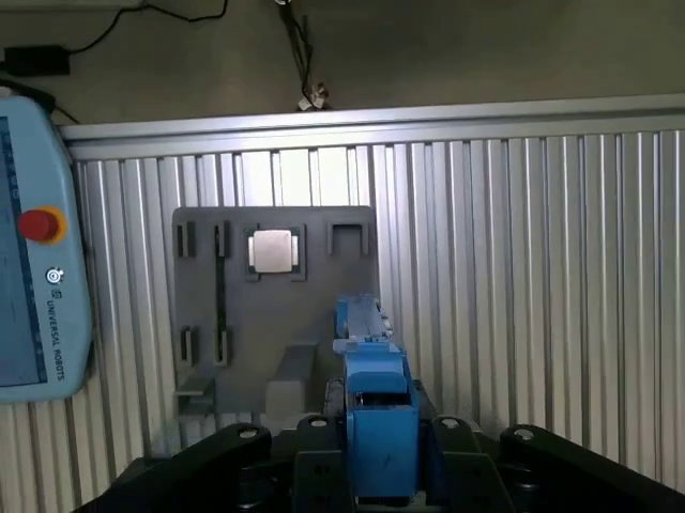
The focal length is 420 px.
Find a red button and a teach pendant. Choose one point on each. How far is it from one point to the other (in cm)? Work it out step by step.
Red button: at (41, 224), depth: about 38.3 cm
Teach pendant: at (31, 278), depth: about 40.4 cm
Gap in the image plane: about 5.6 cm
Depth gap = 40.4 - 38.3 = 2.1 cm
Straight-line distance = sqrt(gap in the image plane^2 + depth gap^2) = sqrt(5.6^2 + 2.1^2) = 6.0 cm
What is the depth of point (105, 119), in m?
1.22
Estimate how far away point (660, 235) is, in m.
0.44
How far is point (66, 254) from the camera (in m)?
0.40
